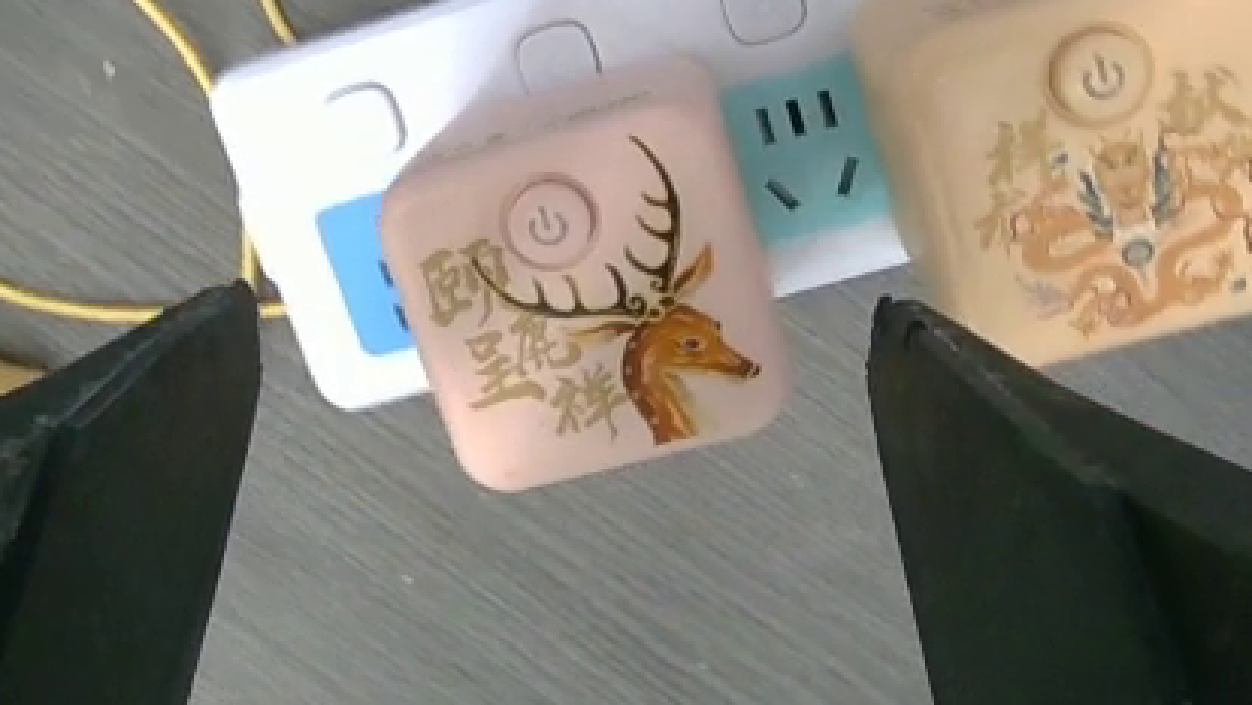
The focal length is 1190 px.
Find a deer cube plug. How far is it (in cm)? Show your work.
Pixel: (570, 267)
Endpoints: (410, 324), (755, 233)
Size in pixels = sqrt((755 - 410)^2 + (324 - 233)^2) = 357 px
Real size ≈ 5.6 cm
Distance = focal length * real size / size in pixels = 1190 * 5.6 / 357 = 18.7 cm
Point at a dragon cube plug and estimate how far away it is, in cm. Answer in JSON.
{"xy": [1093, 137], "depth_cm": 17.1}
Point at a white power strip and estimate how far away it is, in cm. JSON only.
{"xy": [636, 16], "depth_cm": 23.2}
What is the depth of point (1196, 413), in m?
0.27
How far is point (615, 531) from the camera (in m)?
0.29
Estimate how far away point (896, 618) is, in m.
0.28
